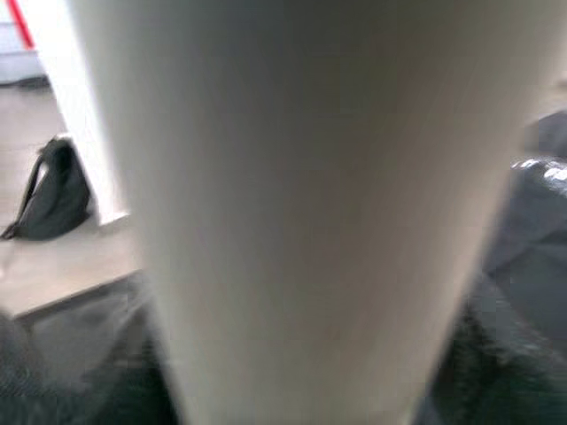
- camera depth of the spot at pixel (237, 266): 2.1 inches
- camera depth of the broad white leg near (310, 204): 1.9 inches
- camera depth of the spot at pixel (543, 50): 1.7 inches
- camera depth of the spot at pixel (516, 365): 2.3 inches
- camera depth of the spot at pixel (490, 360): 2.4 inches
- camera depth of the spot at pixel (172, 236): 2.2 inches
